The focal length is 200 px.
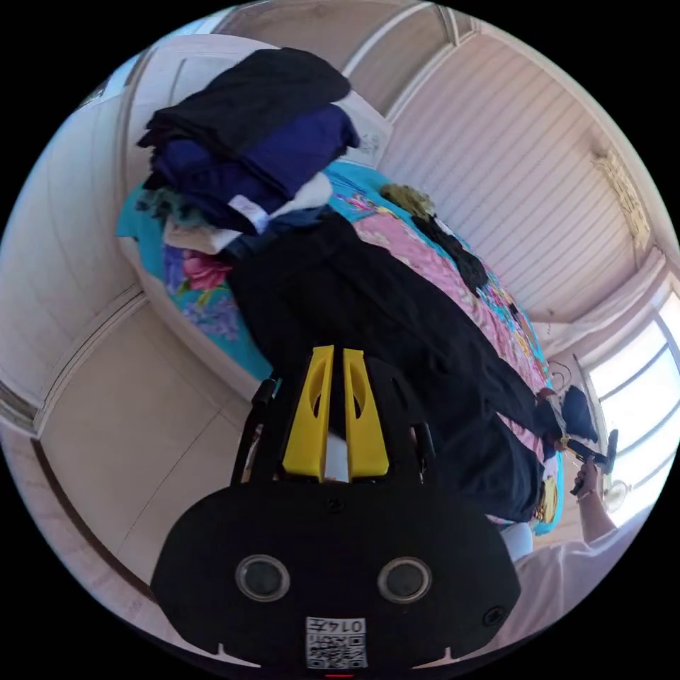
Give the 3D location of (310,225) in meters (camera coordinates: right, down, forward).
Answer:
(-0.065, -0.250, 0.361)

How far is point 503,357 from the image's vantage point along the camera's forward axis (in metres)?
0.684

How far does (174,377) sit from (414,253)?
1099 mm

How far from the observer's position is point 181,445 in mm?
575

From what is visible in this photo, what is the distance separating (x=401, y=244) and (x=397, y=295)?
1.280ft

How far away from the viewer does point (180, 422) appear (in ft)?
2.007

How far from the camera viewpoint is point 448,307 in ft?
1.718

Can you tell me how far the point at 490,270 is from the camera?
62.43 inches

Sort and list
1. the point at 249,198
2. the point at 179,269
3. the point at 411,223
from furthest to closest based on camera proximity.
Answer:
the point at 411,223 → the point at 179,269 → the point at 249,198

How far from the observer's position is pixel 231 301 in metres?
0.300

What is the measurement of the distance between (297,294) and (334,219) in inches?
9.09

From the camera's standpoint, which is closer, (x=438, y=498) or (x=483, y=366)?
(x=438, y=498)

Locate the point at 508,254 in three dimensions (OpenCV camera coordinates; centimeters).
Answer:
(172.6, -96.7, 149.8)

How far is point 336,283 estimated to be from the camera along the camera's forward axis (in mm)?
335

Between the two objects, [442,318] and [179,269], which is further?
[442,318]

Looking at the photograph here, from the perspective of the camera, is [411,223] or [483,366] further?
[411,223]

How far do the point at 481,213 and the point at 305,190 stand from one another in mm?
2065

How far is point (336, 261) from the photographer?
0.353 m

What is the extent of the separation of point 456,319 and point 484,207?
1.830 meters

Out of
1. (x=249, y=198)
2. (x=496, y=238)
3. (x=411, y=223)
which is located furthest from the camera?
(x=496, y=238)

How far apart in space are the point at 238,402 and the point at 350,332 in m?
0.686

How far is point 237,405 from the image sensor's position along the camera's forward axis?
0.752m

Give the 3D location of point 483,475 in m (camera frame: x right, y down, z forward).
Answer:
(0.331, 0.299, 0.341)
